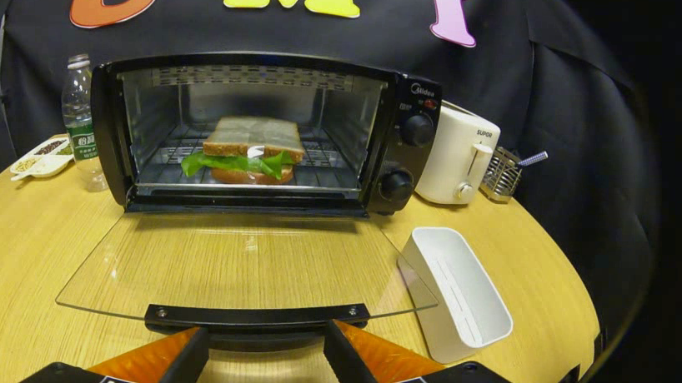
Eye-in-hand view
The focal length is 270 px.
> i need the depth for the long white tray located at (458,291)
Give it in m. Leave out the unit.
0.241
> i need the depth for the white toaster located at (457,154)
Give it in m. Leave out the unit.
0.336
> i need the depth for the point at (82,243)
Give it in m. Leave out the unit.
0.173
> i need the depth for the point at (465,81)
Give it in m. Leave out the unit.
0.678
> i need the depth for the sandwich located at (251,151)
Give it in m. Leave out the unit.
0.244
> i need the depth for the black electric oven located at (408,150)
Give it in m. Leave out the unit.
0.264
